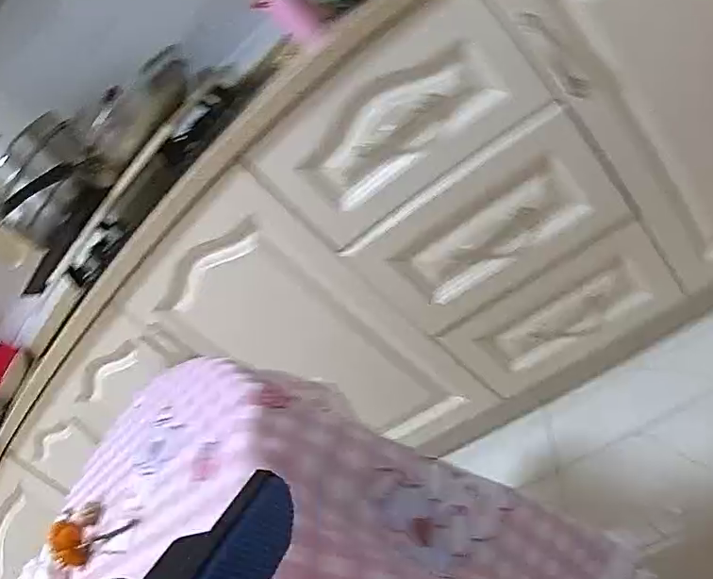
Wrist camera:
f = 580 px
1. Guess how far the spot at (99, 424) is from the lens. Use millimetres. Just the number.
1259
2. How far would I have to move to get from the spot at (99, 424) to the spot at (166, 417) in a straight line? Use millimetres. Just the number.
934
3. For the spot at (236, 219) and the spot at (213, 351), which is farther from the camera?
spot at (213, 351)
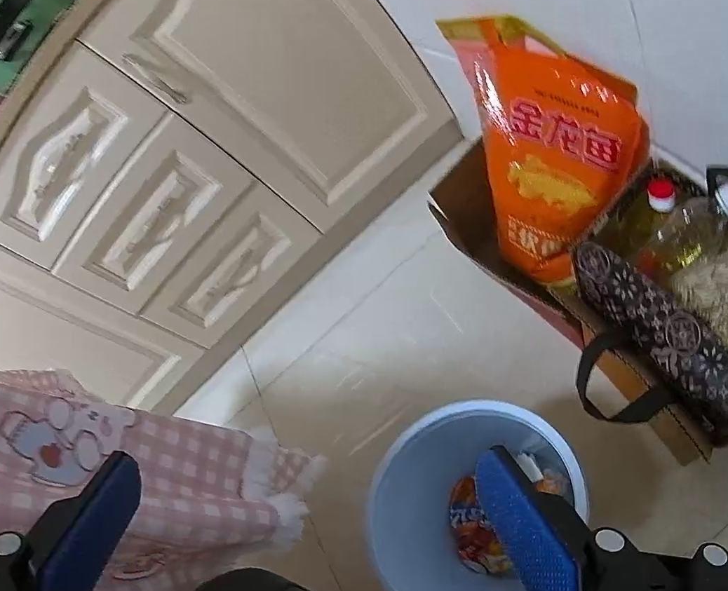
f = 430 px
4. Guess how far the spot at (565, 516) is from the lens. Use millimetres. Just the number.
80
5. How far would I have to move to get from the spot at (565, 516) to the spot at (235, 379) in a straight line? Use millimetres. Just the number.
1055
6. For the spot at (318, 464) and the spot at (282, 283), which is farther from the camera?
spot at (282, 283)
